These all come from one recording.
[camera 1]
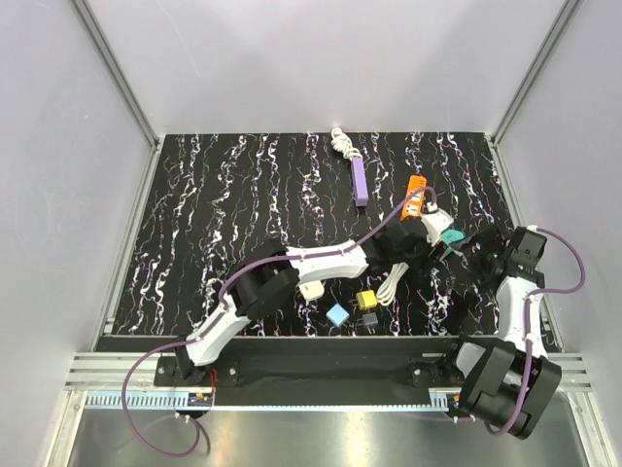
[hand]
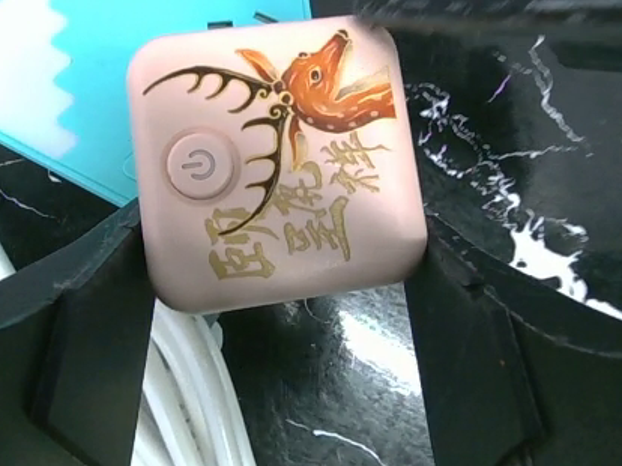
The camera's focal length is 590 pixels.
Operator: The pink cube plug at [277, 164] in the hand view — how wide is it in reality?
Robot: 5.6 cm
